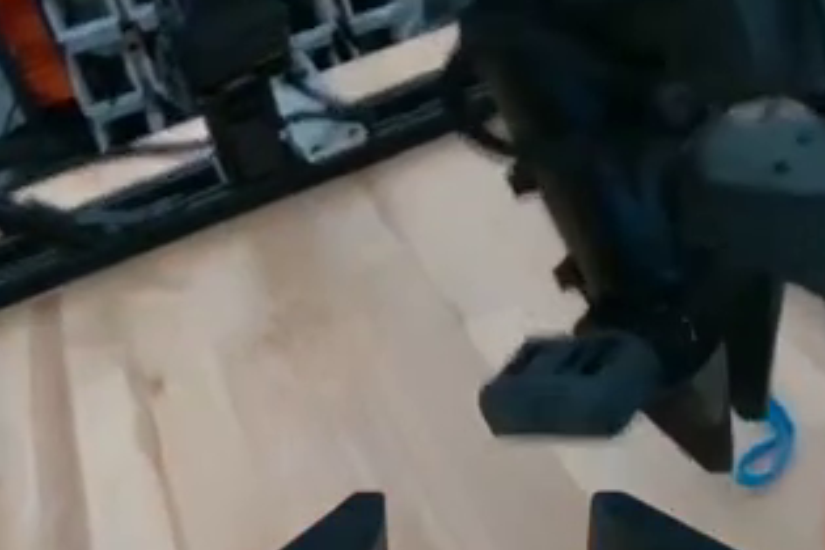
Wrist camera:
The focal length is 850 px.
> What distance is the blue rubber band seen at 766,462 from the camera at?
The distance from the camera to the blue rubber band seen at 766,462 is 392 mm.
